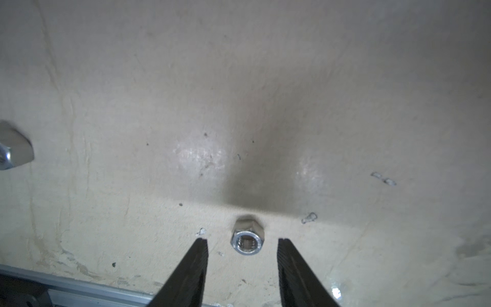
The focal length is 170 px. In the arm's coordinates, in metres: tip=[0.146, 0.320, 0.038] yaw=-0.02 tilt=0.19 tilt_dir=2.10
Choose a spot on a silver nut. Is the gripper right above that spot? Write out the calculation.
Silver nut: pixel (248, 237)
Where the gripper would land: (247, 215)
Offset right in the image ≈ 0.001 m
Offset up in the image ≈ -0.013 m
Image right, in the arm's axes = (cos(yaw), sin(yaw)) = (cos(-0.02), sin(-0.02)) = (1.000, -0.020)
Image up, in the arm's axes = (-sin(yaw), cos(yaw)) = (0.020, 1.000)
Move = offset right × image right + offset up × image up = 0.001 × (1.000, -0.020) + (-0.013) × (0.020, 1.000) = (0.001, -0.013) m
Goal = tip + move = (0.146, 0.320) + (0.001, -0.013) = (0.147, 0.307) m
Distance to move = √(0.001² + (-0.013)²) = 0.013 m
Lined up (within 0.02 m)? 0.013 < 0.02, so yes
